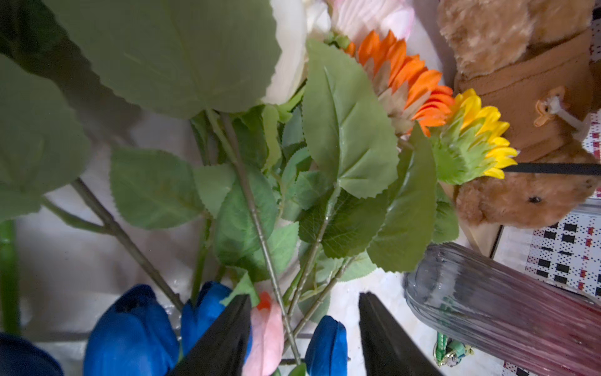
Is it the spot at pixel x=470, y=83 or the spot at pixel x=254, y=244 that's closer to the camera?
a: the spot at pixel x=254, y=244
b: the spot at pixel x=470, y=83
a: the spot at pixel x=254, y=244
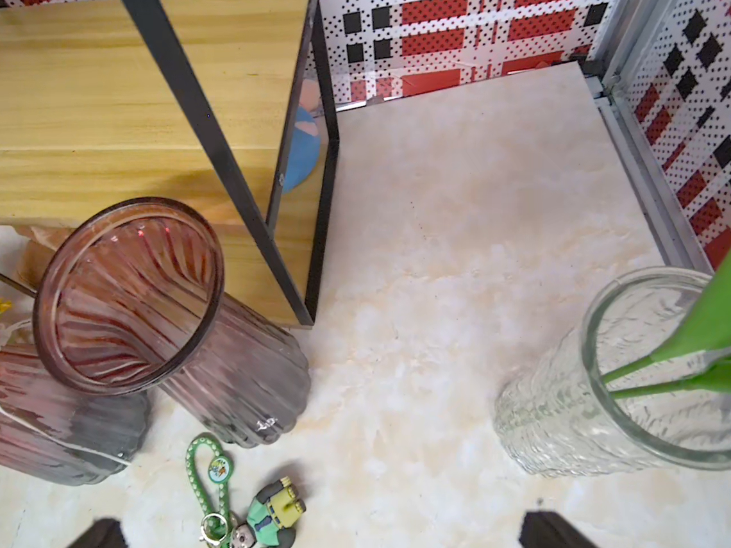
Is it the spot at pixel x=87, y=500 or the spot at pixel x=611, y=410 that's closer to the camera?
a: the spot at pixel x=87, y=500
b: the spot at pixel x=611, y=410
b: the spot at pixel x=611, y=410
